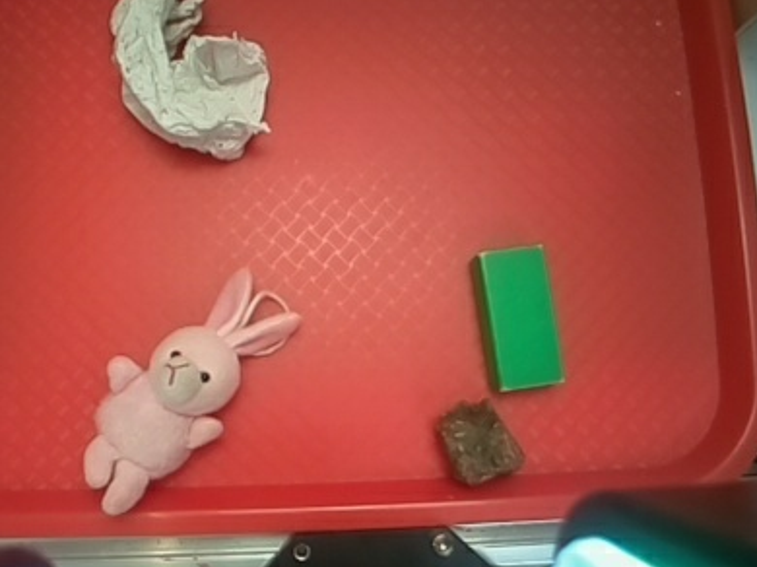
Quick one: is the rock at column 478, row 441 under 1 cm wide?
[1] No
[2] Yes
[1]
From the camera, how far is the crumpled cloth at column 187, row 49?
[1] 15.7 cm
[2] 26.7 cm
[2]
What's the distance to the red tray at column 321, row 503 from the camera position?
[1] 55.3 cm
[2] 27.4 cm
[2]
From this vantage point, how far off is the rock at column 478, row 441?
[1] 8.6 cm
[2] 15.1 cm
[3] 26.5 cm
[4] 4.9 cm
[3]
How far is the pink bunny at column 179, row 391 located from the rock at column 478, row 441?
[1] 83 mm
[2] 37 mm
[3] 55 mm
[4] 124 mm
[4]
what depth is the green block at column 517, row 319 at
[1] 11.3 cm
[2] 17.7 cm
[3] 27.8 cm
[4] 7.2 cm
[3]
